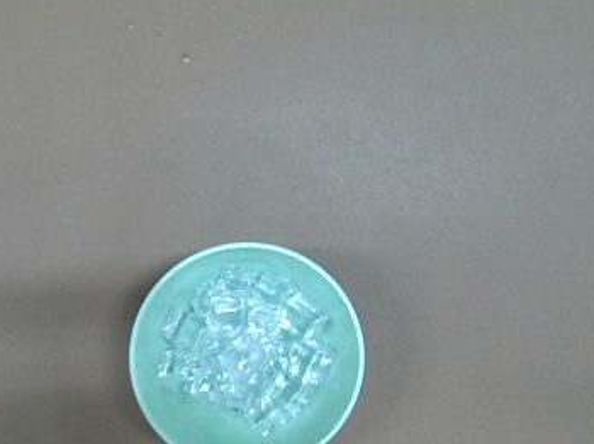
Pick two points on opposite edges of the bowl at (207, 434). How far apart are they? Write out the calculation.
True size ≈ 13.5 cm
Opposite edges: (129, 357), (364, 357)
Size in pixels = 364 - 129 = 235 px
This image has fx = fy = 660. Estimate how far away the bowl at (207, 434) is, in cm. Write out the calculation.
Distance from the camera = focal length · true size / size in pixels = 660 · 13.5 / 235 = 37.9 cm
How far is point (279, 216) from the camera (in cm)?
41.9
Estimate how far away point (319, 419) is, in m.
0.389
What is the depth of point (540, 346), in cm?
42.3
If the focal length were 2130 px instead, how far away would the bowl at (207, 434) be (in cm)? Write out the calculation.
Distance from the camera = focal length · true size / size in pixels = 2130 · 13.5 / 235 = 122.4 cm
